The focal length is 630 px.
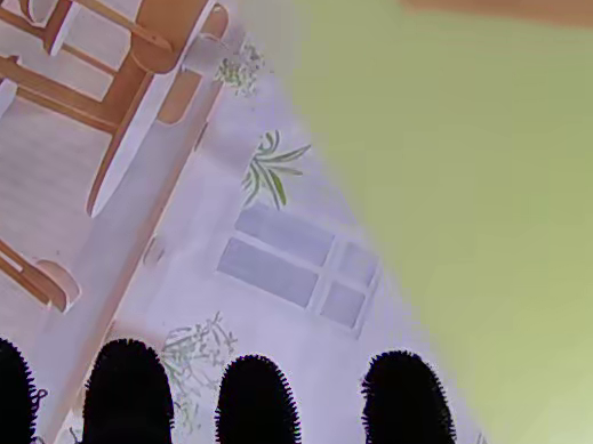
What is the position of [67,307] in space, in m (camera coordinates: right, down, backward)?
(-0.202, 0.076, -0.542)

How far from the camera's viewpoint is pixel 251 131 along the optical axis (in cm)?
63.3

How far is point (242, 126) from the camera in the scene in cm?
63.3

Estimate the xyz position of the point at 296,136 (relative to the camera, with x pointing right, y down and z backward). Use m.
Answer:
(-0.001, -0.087, -0.644)

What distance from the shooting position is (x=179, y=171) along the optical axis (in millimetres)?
604

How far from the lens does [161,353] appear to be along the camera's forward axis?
55.3cm

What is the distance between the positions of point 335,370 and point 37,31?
41.8cm

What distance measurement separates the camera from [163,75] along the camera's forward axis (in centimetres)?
62.1

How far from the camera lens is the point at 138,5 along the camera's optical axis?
0.620 m

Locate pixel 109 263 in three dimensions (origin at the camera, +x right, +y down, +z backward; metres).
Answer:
(-0.171, 0.038, -0.563)

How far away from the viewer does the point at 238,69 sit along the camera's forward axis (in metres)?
0.647

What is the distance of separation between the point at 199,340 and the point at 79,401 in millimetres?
114

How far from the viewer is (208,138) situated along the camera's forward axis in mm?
620

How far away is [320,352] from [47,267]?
10.22 inches

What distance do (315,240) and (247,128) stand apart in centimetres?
13.3

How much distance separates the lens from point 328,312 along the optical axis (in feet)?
1.968
